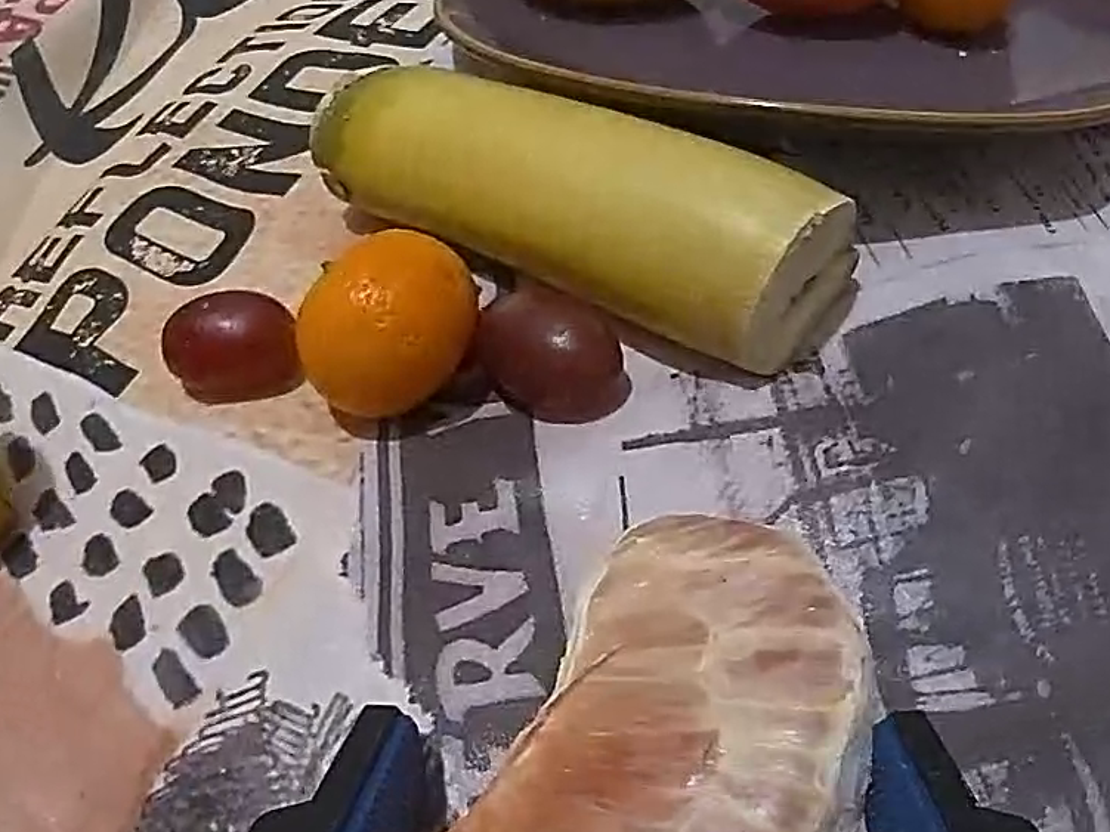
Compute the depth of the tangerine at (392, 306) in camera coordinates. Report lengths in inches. Around 5.8 in
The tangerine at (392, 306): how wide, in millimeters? Around 34 mm
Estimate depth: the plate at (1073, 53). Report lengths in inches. Around 7.8 in
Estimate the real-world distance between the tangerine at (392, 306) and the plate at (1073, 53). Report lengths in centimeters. Around 18.5 cm
